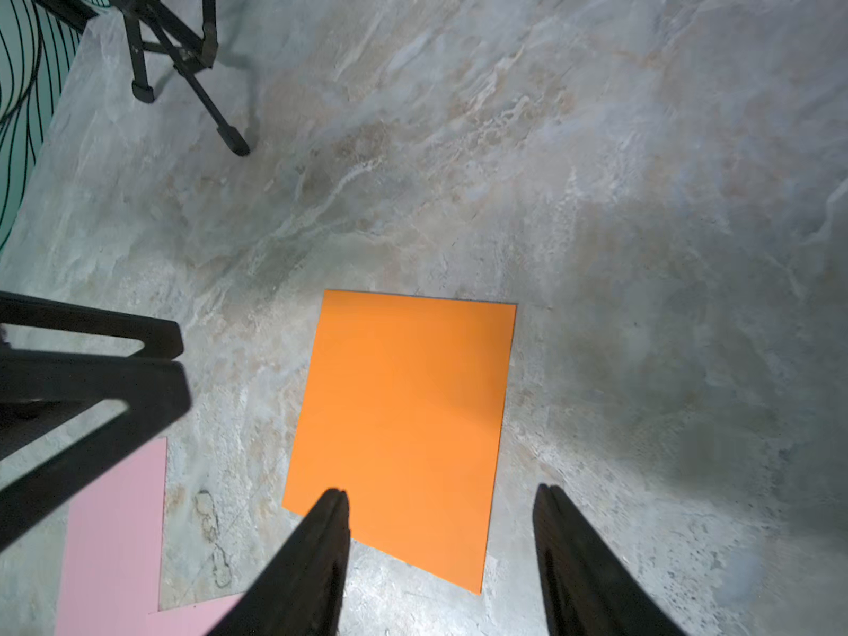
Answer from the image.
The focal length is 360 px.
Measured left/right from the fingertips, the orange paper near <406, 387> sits sixteen millimetres left.
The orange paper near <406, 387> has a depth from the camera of one hundred eighty-five millimetres.
